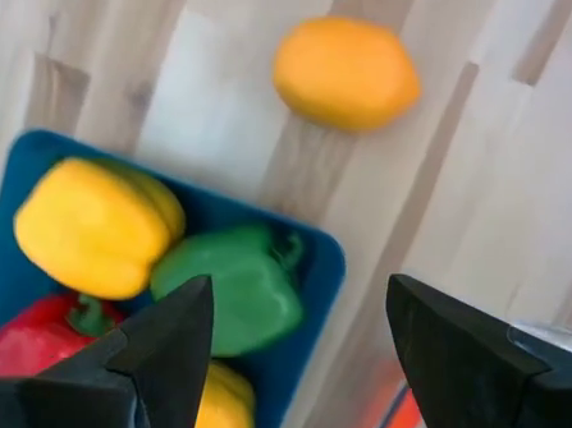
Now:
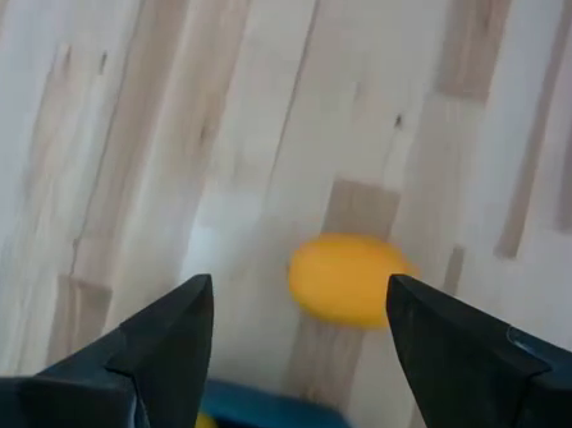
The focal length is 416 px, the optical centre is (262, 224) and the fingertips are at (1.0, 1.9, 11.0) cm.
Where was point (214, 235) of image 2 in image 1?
[206, 25]
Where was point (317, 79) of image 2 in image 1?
out of view
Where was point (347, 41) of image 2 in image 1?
out of view
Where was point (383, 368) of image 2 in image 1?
[370, 181]
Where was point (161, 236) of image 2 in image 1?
[148, 15]
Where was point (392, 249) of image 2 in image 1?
[400, 47]
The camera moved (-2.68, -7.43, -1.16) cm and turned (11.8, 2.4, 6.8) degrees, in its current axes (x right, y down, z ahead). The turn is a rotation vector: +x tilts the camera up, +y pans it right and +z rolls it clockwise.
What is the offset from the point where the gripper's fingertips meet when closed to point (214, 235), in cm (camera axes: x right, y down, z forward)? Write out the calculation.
Match in image 1: (206, 25)
Lens distortion: small
Corrected for the turn = (206, 25) rotated by (-11.8, -2.4, -6.8) degrees = (176, 129)
Parallax in y = 129 - 235 = -106 px
Pixels from centre = 129 - 224 = -95 px
Depth = (focal length * move down - pixels from centre * move ahead) / parallax = (416 * (-7.43) - (-95) * (-1.16)) / (-106) = (-3090.88 - 110.2) / (-106) = -3201.08 / (-106) = 30.2 cm
Right of the camera = (x - centre x) * depth / focal length = (214 - 262) * 30.2 / 416 = -3.5 cm
Down from the camera = (y - centre y) * depth / focal length = (235 - 224) * 30.2 / 416 = 0.8 cm
Offset = (right, down, depth) - fingertips = (-3.5, 0.8, 30.2) - (1.0, 1.9, 11.0) = (-4.5, -1.1, 19.2) cm
Between the fingers? no
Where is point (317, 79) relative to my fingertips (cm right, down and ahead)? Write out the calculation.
Match in image 1: out of view, so can't triangulate
Estimated depth ~ 29.3 cm
Right of the camera = (x - centre x) * depth / focal length = (317 - 262) * 29.3 / 416 = 3.9 cm
Down from the camera = (y - centre y) * depth / focal length = (79 - 224) * 29.3 / 416 = -10.2 cm
Offset = (right, down, depth) - fingertips = (3.9, -10.2, 29.3) - (1.0, 1.9, 11.0) = (2.9, -12.1, 18.3) cm
Between the fingers? no
